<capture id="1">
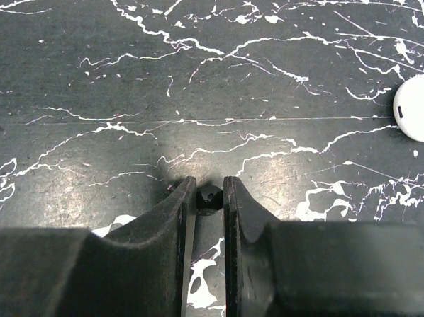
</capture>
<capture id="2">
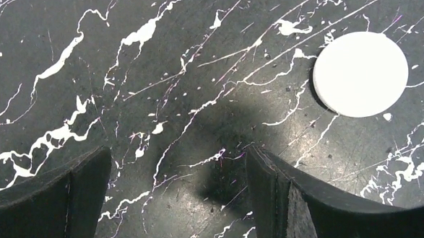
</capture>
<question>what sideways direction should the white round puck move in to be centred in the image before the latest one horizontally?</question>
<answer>Left</answer>
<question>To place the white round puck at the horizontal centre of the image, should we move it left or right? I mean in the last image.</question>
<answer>Left</answer>
